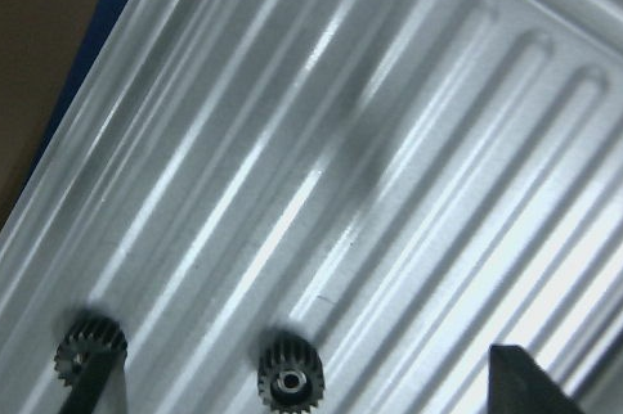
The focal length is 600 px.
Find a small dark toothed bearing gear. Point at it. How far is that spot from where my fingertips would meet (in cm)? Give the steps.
Where the fingertips would meet: at (302, 361), depth ≈ 16.0 cm
Small dark toothed bearing gear: at (291, 378), depth ≈ 19.7 cm
Ahead = object depth - fingertip depth = 19.7 - 16.0 = 3.7 cm
Right of the fingertips ≈ -0.1 cm
Down from the fingertips ≈ 1.9 cm
Distance = √(ahead² + right² + down²) = √(3.7² + (-0.1)² + 1.9²) = 4.2 cm
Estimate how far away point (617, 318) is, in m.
0.195
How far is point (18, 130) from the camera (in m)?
0.194
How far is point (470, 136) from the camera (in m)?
0.187
